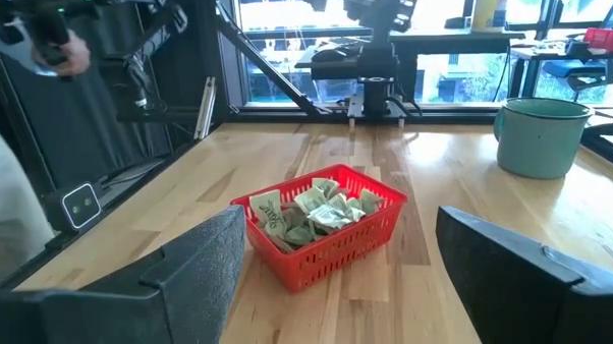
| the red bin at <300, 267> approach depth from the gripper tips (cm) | 14 |
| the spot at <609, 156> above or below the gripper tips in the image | above |
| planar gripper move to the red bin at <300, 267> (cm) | 2 to the left, 13 down |
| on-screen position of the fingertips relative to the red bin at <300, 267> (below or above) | above |
